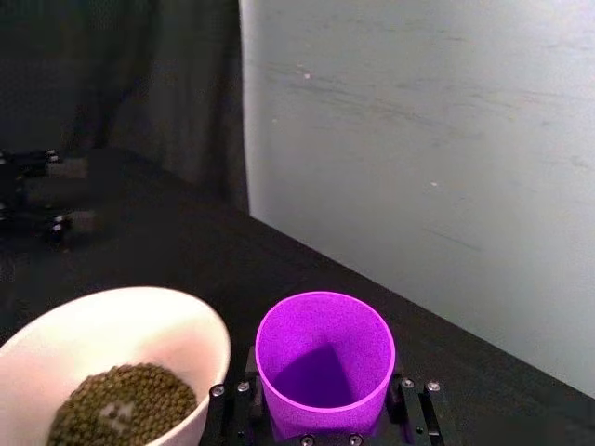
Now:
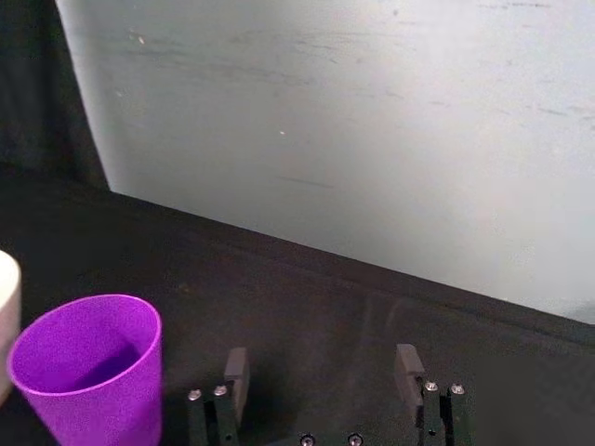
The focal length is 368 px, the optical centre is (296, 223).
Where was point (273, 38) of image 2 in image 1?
[445, 88]
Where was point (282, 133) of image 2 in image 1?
[434, 184]
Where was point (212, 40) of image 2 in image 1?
[378, 83]
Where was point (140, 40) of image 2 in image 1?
[306, 75]
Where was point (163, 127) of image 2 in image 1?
[309, 158]
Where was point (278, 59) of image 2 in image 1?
[446, 109]
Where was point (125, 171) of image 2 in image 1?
[264, 190]
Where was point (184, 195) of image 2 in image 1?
[316, 224]
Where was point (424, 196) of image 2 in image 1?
out of view
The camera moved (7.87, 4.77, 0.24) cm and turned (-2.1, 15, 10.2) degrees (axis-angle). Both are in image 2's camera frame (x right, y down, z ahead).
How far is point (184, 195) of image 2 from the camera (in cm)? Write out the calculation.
In image 1: (316, 224)
Lens distortion: small
Without the rotation = (316, 224) rotated by (2.1, -15, -10.2) degrees = (218, 215)
Parallax in x = 218 - 184 = 34 px
Pixels from centre = 218 - 296 = -78 px
Depth = (focal length · move right - pixels from centre · move ahead) / parallax = (368 · 7.87 - (-78) · 0.24) / 34 = (2896.16 - (-18.72)) / 34 = 2914.88 / 34 = 85.7 cm
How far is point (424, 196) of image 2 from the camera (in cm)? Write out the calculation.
In image 1: out of view, so can't triangulate
Estimated depth ≈ 63.5 cm
